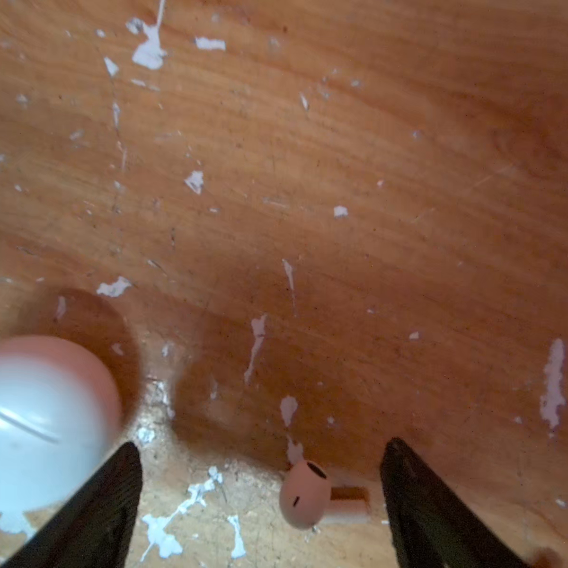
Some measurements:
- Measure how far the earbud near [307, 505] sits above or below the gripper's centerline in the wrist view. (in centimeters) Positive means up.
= -2.7
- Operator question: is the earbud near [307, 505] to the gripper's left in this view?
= No.
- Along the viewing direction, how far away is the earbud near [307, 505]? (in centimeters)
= 10.9
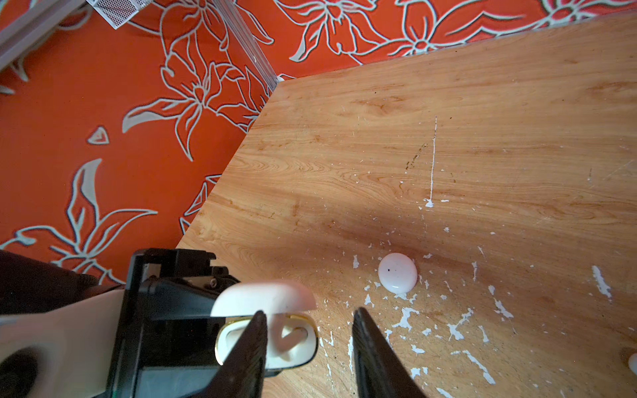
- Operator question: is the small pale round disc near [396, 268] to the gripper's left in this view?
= No.
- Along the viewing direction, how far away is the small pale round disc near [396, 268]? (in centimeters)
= 29.8
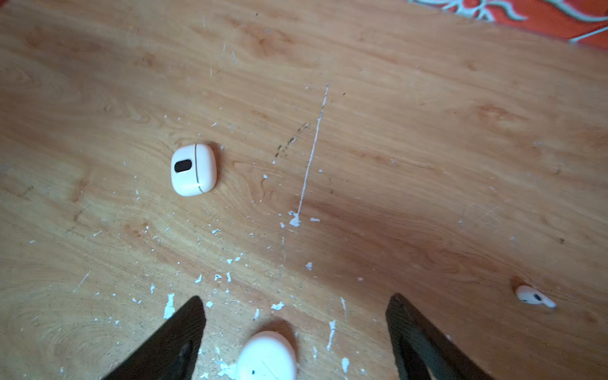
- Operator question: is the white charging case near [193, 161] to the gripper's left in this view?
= Yes.
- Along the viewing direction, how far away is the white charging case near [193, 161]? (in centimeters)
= 22.3
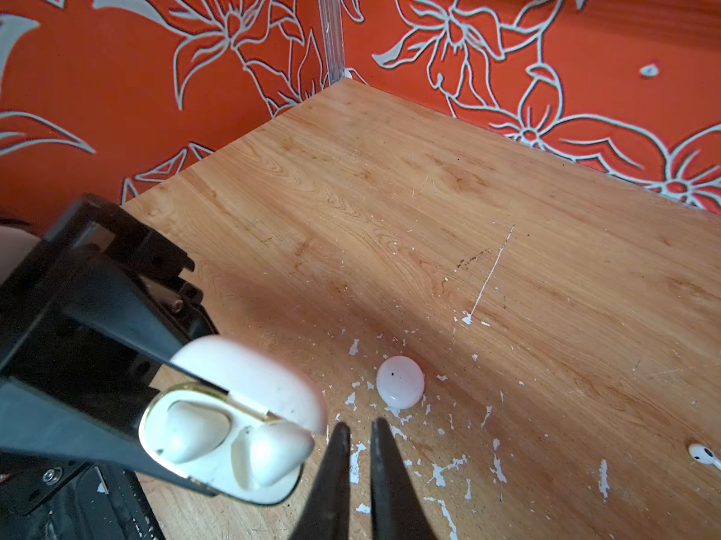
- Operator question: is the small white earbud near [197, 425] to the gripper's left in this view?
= Yes.
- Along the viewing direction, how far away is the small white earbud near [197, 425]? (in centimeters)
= 9.3
